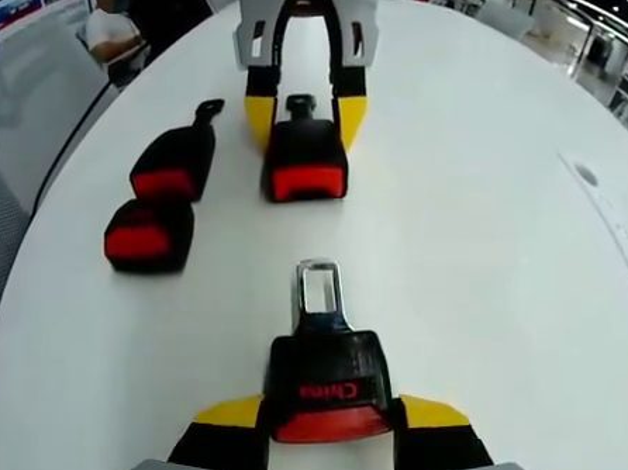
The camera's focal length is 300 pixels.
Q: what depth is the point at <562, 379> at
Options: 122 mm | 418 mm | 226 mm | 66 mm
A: 122 mm
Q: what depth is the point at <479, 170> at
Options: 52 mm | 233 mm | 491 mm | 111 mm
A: 233 mm
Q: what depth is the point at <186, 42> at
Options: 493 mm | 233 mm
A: 493 mm
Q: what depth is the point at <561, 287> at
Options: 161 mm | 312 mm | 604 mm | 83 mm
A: 161 mm
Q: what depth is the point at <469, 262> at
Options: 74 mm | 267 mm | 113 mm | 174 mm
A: 174 mm
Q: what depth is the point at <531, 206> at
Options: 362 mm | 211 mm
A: 211 mm
